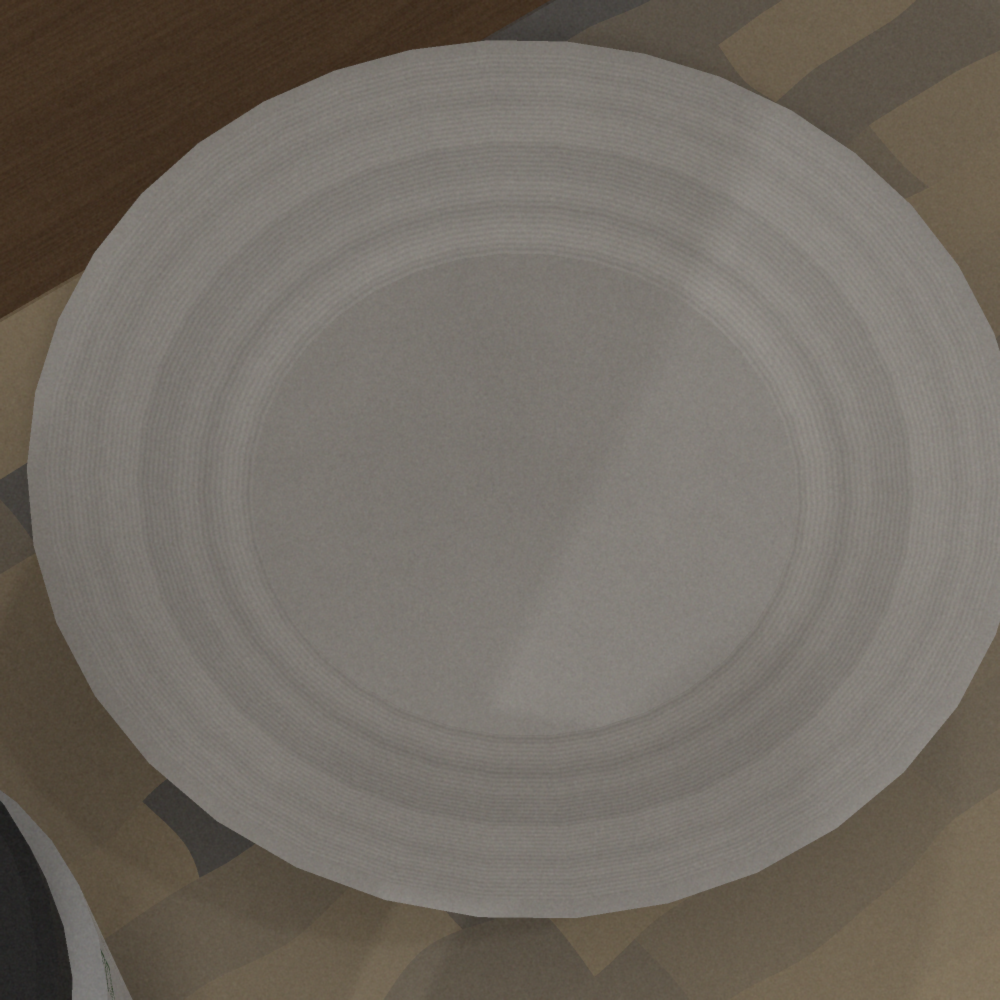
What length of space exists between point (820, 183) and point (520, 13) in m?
1.259

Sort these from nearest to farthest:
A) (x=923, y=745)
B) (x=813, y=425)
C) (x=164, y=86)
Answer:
(x=923, y=745) < (x=813, y=425) < (x=164, y=86)

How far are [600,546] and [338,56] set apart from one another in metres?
1.273

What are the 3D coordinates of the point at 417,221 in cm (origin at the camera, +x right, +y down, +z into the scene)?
(-1.7, -5.6, 46.4)

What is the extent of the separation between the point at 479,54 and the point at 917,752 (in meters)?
0.167

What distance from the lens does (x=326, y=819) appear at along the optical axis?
0.395 metres

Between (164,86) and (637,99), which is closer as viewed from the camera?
(637,99)

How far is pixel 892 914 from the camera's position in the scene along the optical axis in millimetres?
408

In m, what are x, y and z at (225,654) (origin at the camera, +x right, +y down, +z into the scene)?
(-0.049, 0.028, 0.417)

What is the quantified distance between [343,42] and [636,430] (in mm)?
1266

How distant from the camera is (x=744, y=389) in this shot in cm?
45.2

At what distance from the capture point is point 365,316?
1.502ft

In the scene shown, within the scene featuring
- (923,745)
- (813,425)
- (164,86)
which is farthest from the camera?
(164,86)

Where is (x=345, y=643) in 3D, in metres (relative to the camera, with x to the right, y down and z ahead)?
(-0.028, 0.026, 0.425)

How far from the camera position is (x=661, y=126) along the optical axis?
0.464 m

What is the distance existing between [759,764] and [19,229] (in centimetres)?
126.1

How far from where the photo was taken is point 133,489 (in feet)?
1.404

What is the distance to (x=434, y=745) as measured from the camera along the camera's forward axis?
0.414 meters

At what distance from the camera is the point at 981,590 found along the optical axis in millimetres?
414

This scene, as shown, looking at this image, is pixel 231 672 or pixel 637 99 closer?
pixel 231 672

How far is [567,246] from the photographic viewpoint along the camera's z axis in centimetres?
46.5

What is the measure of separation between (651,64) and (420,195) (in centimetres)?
5.3
